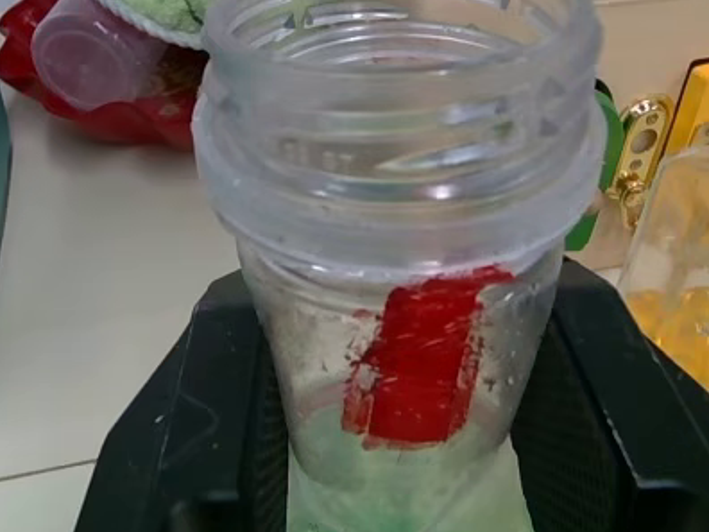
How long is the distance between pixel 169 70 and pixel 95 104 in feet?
0.148

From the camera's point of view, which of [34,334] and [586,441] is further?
[34,334]

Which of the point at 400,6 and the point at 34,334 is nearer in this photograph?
the point at 400,6

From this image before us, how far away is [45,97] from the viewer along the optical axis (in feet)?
1.187

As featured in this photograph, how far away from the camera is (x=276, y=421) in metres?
0.072

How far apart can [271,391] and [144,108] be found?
0.311 metres

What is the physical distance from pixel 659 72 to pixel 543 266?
0.218m

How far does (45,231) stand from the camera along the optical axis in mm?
351

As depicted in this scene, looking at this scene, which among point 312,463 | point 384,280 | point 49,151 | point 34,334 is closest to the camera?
point 384,280

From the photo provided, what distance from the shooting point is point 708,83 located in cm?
24.7

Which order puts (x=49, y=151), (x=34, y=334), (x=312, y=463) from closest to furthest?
1. (x=312, y=463)
2. (x=34, y=334)
3. (x=49, y=151)

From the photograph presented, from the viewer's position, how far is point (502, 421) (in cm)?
7.7

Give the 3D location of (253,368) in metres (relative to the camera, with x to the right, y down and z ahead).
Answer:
(-0.010, 0.009, 0.067)

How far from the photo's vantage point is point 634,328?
7.0cm

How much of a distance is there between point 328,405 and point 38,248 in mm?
312

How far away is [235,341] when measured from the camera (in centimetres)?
7.0

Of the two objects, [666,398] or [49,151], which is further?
[49,151]

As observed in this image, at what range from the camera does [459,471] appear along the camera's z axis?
0.079 meters

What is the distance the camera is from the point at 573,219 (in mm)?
64

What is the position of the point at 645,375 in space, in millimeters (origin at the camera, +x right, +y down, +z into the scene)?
(26, 10, 66)

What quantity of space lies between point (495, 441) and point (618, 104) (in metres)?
0.210

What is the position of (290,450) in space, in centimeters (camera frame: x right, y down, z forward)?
(-0.7, 2.1, 8.2)

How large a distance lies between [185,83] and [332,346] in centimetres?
31.4
